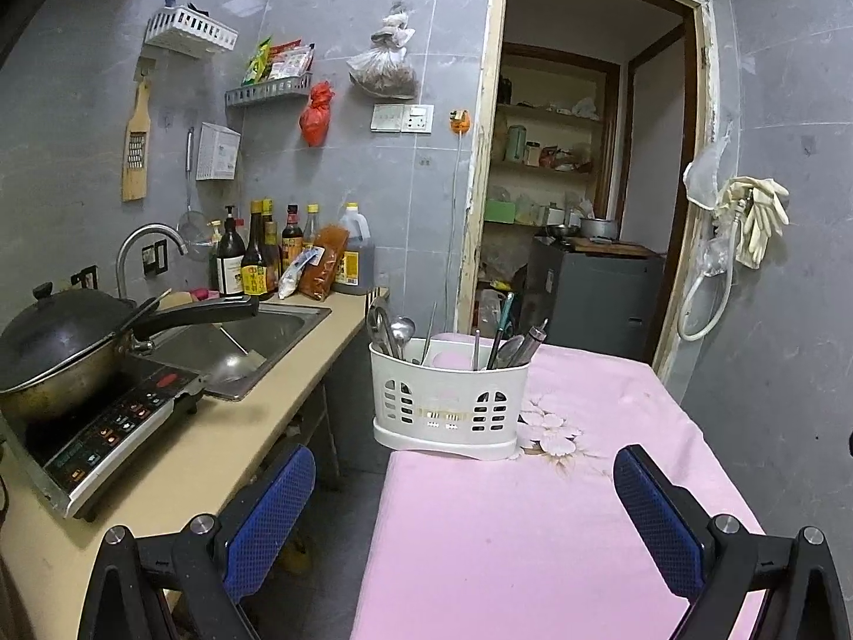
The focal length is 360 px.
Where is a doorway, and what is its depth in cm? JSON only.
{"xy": [605, 160], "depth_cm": 190.1}
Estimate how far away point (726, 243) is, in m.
0.798
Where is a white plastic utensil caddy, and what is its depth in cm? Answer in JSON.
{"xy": [426, 407], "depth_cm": 40.6}
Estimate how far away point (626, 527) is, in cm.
33.5
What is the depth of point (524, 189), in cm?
214.4
